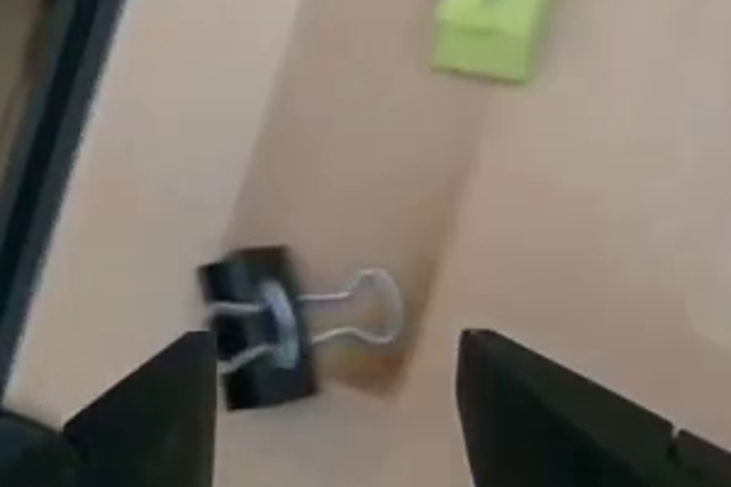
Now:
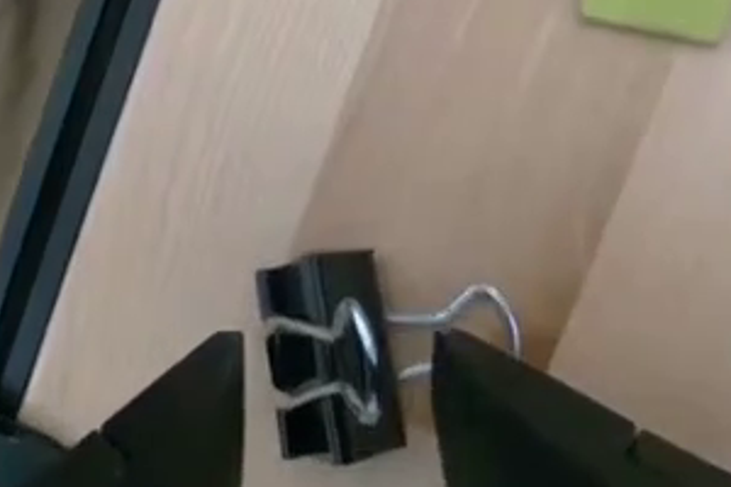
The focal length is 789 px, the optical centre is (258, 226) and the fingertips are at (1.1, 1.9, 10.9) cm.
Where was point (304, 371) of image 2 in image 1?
[238, 343]
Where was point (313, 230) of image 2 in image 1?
[238, 232]
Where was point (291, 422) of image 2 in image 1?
[230, 382]
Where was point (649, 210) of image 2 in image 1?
[487, 202]
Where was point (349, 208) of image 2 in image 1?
[266, 214]
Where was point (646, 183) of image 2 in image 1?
[484, 182]
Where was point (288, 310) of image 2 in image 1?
[223, 295]
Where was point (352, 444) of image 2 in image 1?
[275, 394]
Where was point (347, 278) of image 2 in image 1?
[267, 268]
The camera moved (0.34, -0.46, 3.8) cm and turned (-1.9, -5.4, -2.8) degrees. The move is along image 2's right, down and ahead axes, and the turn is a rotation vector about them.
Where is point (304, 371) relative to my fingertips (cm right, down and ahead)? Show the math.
Same point in image 1: (238, 343)
Lens distortion: small
With the camera's turn undone = (238, 343) rotated by (1.9, 5.4, 2.8) degrees = (307, 317)
Disparity in y = 317 - 371 = -54 px
Pixels from centre = 317 - 226 = 91 px
Depth = (focal length * move down - pixels from centre * move ahead) / disparity = (789 * (-0.46) - 91 * 3.8) / (-54) = (-362.94 - 345.8) / (-54) = -708.74 / (-54) = 13.1 cm
Right of the camera = (x - centre x) * depth / focal length = (304 - 258) * 13.1 / 789 = 0.8 cm
Down from the camera = (y - centre y) * depth / focal length = (371 - 226) * 13.1 / 789 = 2.4 cm
Offset = (right, down, depth) - fingertips = (0.8, 2.4, 13.1) - (1.1, 1.9, 10.9) = (-0.3, 0.5, 2.2) cm
If I closed now, would that point be between the fingertips? no
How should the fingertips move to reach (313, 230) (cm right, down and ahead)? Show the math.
Same point in image 1: (238, 232)
Lens distortion: small
With the camera's turn undone = (238, 232) rotated by (1.9, 5.4, 2.8) degrees = (313, 207)
Disparity in y = 207 - 230 = -23 px
Pixels from centre = 207 - 226 = -19 px
Depth = (focal length * move down - pixels from centre * move ahead) / disparity = (789 * (-0.46) - (-19) * 3.8) / (-23) = (-362.94 - (-72.2)) / (-23) = -290.74 / (-23) = 12.6 cm
Right of the camera = (x - centre x) * depth / focal length = (313 - 258) * 12.6 / 789 = 0.9 cm
Down from the camera = (y - centre y) * depth / focal length = (230 - 226) * 12.6 / 789 = 0.1 cm
Offset = (right, down, depth) - fingertips = (0.9, 0.1, 12.6) - (1.1, 1.9, 10.9) = (-0.2, -1.8, 1.7) cm
If I closed now, would that point be between the fingertips? no
